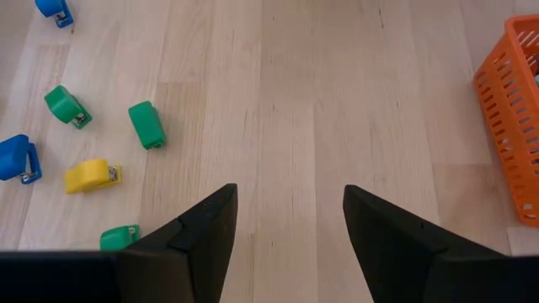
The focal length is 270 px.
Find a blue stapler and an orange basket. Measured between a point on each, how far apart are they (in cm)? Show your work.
Blue stapler: at (18, 147), depth ≈ 21.7 cm
Orange basket: at (504, 79), depth ≈ 19.9 cm
Difference across the image ≈ 37.8 cm
Depth difference = 21.7 - 19.9 = 1.8 cm
Straight-line distance = √(difference across the image² + depth difference²) = √(37.8² + 1.8²) = 37.8 cm
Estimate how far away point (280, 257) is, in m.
0.20
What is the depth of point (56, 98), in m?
0.23
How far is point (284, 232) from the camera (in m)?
0.21
